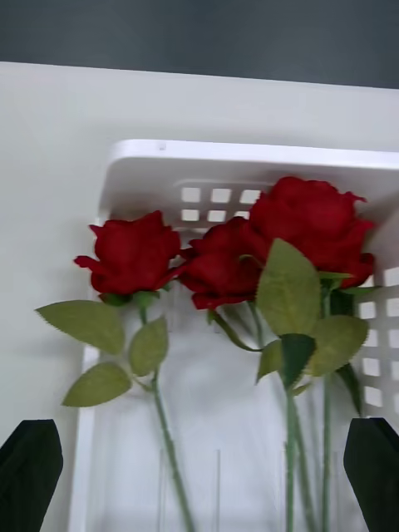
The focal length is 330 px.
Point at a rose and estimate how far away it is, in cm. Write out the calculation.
Position in the image: (215, 268)
Edge pixels: (208, 231), (228, 302)
Span in the image = √((228 − 208)² + (302 − 231)²) = 74 px
Physical span ≈ 6.1 cm
Depth = focal length × physical span ÷ span in the image = 330 × 6.1 ÷ 74 = 27.2 cm
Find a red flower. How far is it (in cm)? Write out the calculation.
Position in the image: (143, 253)
Edge pixels: (79, 265), (179, 246)
Span in the image = √((179 − 79)² + (265 − 246)²) = 102 px
Physical span ≈ 7.9 cm
Depth = focal length × physical span ÷ span in the image = 330 × 7.9 ÷ 102 = 25.6 cm
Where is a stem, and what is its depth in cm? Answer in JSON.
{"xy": [169, 445], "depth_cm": 28.9}
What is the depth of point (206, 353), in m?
0.306
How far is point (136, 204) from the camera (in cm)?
28.8
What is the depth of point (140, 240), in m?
0.239
